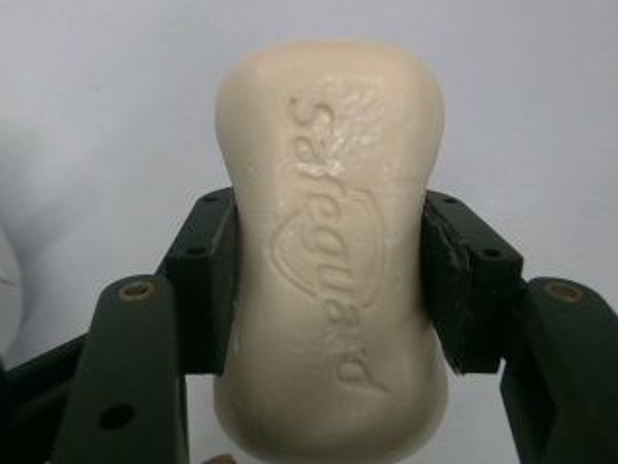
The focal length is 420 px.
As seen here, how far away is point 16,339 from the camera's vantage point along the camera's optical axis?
181mm

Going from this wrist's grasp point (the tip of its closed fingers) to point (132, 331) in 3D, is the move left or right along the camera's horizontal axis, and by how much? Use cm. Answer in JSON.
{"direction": "left", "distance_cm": 2.8}

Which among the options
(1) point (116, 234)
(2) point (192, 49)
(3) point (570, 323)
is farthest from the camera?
(2) point (192, 49)

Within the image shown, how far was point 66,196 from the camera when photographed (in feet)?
0.64

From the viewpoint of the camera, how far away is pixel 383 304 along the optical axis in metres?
0.07

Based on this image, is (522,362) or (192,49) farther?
(192,49)

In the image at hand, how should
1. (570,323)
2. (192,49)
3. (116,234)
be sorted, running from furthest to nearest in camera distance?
(192,49) > (116,234) > (570,323)

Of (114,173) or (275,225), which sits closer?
(275,225)

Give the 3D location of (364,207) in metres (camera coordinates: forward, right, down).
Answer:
(0.075, 0.010, -0.004)

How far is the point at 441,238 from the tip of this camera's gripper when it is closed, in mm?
37

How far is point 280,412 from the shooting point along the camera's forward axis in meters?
0.07

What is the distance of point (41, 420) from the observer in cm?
6.0

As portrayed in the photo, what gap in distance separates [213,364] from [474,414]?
5.94 inches

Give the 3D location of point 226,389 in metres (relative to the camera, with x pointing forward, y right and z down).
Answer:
(0.082, -0.016, 0.031)

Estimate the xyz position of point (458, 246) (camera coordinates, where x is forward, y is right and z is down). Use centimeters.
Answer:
(7.5, 2.7, 0.3)

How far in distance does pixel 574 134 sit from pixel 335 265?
0.647ft

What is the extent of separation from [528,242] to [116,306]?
0.19 m

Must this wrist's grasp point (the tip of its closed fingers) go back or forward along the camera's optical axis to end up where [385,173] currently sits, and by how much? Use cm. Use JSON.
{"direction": "back", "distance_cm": 3.3}

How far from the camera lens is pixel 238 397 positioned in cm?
7.9

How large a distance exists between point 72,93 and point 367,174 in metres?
0.19

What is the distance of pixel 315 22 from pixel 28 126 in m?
0.15

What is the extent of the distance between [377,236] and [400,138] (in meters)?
0.02

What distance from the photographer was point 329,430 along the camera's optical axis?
74mm

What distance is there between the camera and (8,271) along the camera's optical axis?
5.90 inches

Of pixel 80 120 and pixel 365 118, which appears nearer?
pixel 365 118

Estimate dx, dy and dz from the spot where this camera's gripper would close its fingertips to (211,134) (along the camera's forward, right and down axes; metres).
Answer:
(0.096, -0.050, -0.043)

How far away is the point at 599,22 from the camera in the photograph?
226 mm
